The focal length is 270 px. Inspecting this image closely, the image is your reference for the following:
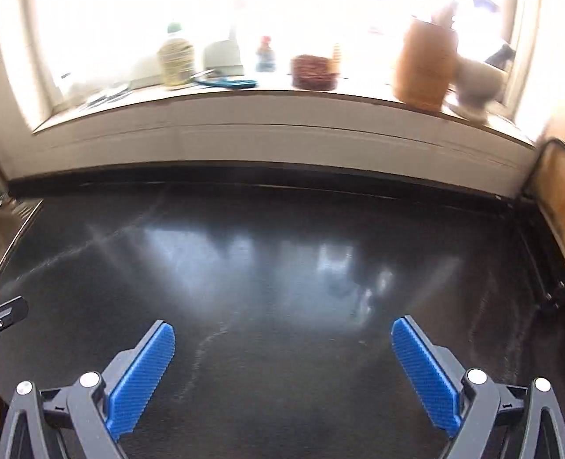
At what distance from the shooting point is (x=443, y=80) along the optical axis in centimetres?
29.7

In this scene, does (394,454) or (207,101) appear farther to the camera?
(207,101)

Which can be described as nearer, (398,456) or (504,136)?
(398,456)

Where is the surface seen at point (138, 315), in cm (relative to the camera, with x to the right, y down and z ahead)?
(-19.2, 11.2, 30.9)

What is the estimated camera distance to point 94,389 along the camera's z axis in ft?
0.18

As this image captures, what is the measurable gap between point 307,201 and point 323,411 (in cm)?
31.9

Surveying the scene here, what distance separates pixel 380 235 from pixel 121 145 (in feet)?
1.69

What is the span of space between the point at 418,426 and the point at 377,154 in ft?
1.31

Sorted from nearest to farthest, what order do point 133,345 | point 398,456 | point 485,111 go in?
point 398,456 → point 133,345 → point 485,111

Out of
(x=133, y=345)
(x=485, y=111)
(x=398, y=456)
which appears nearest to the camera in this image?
(x=398, y=456)

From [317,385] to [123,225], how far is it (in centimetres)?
40.5

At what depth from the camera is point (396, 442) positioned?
0.20 meters

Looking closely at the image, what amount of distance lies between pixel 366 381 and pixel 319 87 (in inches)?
15.43

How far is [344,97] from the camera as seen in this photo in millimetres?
359

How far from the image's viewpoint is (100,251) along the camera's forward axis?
0.38m

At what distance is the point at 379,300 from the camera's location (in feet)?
1.05

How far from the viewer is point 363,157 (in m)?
0.43

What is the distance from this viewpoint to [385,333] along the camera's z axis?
0.29 m

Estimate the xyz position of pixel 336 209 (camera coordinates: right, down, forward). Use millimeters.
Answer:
(87, -34, 435)

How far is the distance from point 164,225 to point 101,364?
24.3 centimetres

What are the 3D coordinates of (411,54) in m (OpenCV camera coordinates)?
(0.178, -0.248, 0.287)

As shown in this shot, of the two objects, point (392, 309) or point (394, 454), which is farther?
point (392, 309)

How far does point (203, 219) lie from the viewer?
426 millimetres
